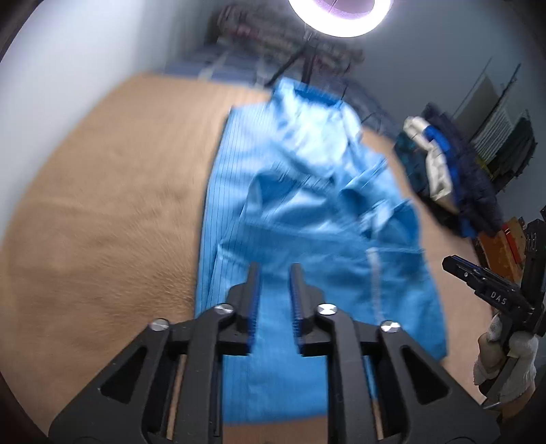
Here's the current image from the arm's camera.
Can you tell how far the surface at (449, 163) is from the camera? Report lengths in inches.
Approx. 13.3 inches
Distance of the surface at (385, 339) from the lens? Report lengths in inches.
Approx. 2.3 inches
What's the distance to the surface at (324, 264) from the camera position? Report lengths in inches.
Approx. 7.8 inches
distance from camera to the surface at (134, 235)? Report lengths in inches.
Approx. 6.8 inches
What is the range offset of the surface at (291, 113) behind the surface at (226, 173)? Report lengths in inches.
Approx. 4.7 inches
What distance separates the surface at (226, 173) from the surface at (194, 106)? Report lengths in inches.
Approx. 7.7 inches
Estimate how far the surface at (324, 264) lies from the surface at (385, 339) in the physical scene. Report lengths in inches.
Approx. 5.6 inches
